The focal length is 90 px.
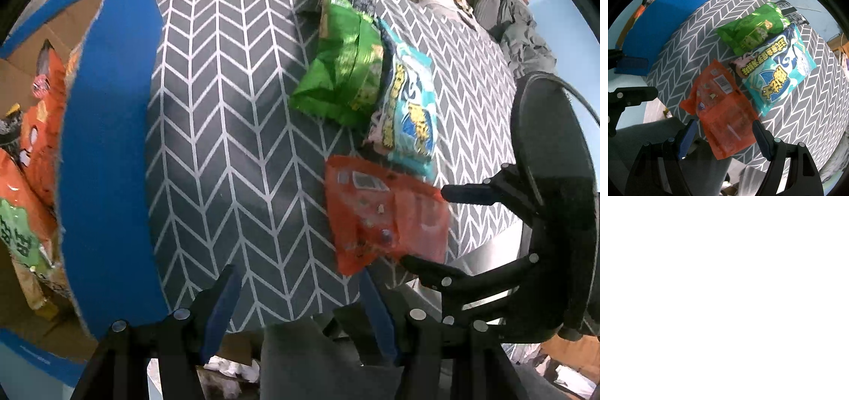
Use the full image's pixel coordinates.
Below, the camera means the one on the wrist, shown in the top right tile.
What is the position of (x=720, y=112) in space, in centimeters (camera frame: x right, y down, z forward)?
(-0.6, 2.2, 13.0)

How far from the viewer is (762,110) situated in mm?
139

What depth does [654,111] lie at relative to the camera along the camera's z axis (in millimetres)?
837

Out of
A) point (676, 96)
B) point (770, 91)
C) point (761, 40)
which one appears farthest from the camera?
point (676, 96)

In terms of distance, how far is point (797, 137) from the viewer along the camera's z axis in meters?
0.139

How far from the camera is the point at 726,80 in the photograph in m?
0.141

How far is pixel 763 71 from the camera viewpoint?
122 millimetres

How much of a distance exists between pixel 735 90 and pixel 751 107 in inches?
1.42

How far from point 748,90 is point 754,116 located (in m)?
0.042

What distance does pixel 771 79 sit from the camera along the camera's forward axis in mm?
122

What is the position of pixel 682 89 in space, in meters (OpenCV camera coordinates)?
(-0.083, -0.016, 0.171)

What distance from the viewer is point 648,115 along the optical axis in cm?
87.4

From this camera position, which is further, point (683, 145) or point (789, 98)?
point (789, 98)

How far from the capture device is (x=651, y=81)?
0.186 metres

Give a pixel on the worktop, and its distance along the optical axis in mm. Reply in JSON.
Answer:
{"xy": [803, 105], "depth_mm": 134}

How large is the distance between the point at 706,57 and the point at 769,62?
10.9 centimetres

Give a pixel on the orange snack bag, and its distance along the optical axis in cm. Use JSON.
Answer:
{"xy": [719, 114], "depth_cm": 13.0}

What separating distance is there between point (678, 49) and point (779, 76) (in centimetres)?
20.4

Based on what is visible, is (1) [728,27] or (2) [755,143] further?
(2) [755,143]
